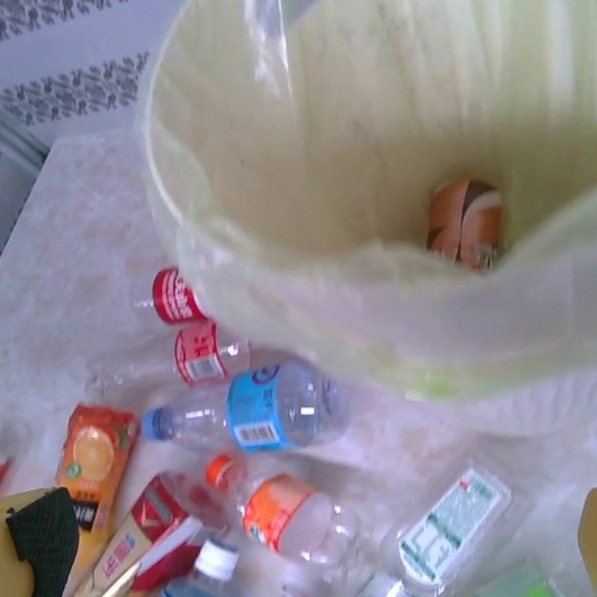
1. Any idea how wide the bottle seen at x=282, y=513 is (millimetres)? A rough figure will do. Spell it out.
Fifty-five millimetres
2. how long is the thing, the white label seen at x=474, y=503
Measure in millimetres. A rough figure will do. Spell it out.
Eighty-three millimetres
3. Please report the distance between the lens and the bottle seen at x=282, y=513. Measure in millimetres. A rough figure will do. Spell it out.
Three hundred eighty-one millimetres
